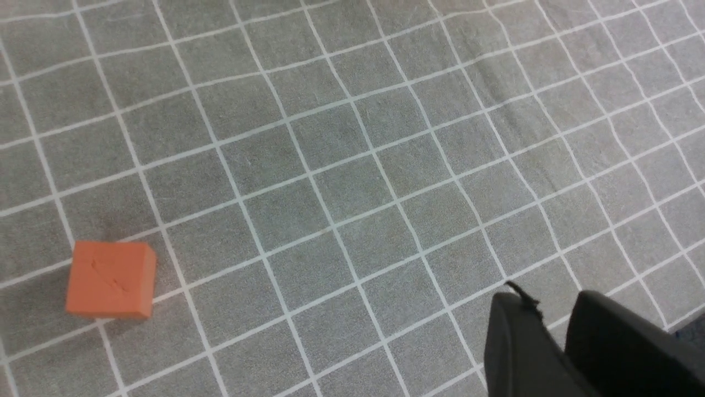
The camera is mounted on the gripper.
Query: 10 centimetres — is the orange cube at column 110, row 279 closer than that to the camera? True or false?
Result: false
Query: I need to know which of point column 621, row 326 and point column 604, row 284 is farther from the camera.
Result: point column 604, row 284
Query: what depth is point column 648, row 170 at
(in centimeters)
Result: ~39.4 centimetres
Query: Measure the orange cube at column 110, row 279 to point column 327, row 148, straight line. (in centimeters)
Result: ~15.4 centimetres
